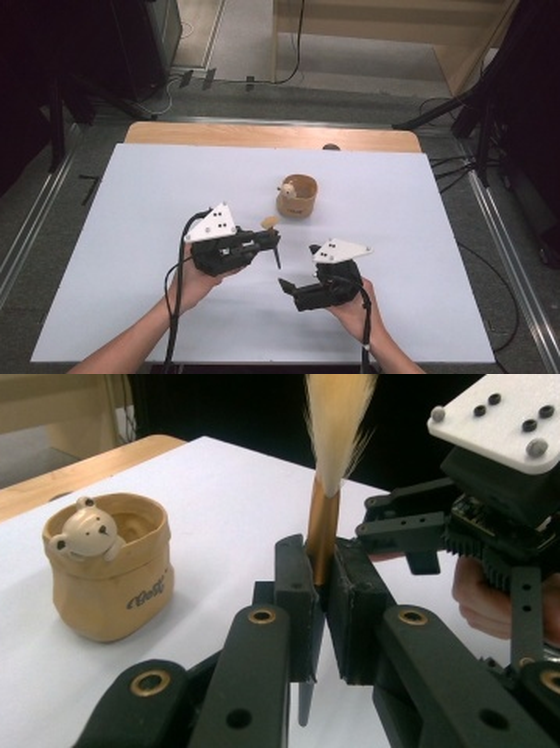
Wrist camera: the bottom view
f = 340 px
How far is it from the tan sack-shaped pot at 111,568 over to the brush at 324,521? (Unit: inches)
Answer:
About 6.3 in apart.
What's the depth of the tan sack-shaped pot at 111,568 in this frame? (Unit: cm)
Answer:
20.6 cm or so.
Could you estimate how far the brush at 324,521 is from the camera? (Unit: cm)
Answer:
9.5 cm, roughly.
